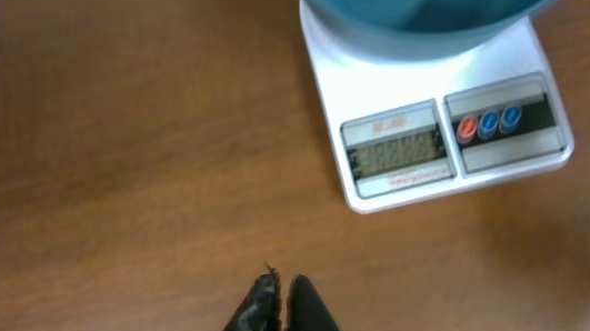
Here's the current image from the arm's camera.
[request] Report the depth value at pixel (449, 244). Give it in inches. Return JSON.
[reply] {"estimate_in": 9.9}
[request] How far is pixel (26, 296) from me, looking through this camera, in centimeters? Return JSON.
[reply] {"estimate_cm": 28.5}
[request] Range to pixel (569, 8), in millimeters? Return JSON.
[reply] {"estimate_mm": 276}
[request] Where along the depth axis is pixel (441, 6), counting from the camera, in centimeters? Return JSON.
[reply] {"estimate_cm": 24.9}
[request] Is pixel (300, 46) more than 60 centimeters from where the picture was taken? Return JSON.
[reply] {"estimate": false}
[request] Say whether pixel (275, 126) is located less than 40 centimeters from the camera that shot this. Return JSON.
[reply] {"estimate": true}
